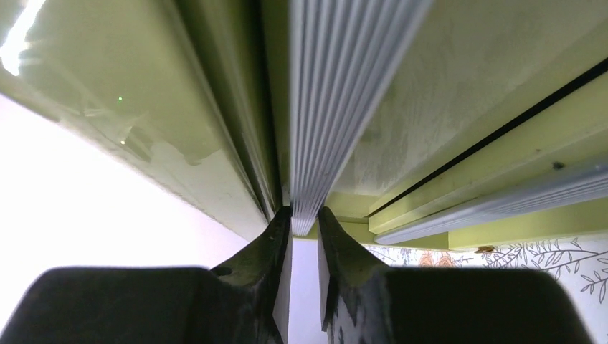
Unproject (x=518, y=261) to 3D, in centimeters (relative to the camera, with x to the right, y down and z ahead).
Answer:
(12.6, 5.1, 18.3)

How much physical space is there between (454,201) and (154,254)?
76.3 cm

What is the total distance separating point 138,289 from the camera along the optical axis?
0.032 meters

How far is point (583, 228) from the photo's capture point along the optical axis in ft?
0.456

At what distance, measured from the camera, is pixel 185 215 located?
0.756m

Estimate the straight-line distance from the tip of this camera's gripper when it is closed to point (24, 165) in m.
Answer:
0.888

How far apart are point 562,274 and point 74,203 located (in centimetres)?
89.9

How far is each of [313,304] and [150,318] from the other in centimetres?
78.7

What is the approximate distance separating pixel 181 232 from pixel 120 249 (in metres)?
0.146

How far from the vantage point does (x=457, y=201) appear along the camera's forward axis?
0.478ft

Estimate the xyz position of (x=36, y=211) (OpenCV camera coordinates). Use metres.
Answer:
(-0.639, 0.084, 0.725)

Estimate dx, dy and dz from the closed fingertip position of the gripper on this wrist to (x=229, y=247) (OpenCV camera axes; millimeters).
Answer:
(-190, 159, 611)

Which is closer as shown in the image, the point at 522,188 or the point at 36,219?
the point at 522,188

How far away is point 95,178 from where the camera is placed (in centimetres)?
74.3

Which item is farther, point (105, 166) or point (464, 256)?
point (105, 166)

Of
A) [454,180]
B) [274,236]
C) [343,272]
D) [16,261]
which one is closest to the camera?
[343,272]

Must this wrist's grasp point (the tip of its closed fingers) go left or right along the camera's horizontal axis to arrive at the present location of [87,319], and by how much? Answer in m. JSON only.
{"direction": "left", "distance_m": 0.021}

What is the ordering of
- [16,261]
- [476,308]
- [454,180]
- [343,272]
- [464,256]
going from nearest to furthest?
[476,308] → [343,272] → [454,180] → [464,256] → [16,261]

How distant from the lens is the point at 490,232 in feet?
0.656

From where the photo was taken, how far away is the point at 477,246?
0.718 ft

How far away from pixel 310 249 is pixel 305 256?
2.3 centimetres

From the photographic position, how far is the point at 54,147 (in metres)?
0.739

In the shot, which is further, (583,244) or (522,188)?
(583,244)

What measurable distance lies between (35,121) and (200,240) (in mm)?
489

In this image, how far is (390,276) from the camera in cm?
3.3

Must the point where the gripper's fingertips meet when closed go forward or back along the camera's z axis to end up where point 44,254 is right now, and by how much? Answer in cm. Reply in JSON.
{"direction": "forward", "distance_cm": 57.0}

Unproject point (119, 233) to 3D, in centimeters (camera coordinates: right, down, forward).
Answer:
(-45.2, 13.9, 74.0)
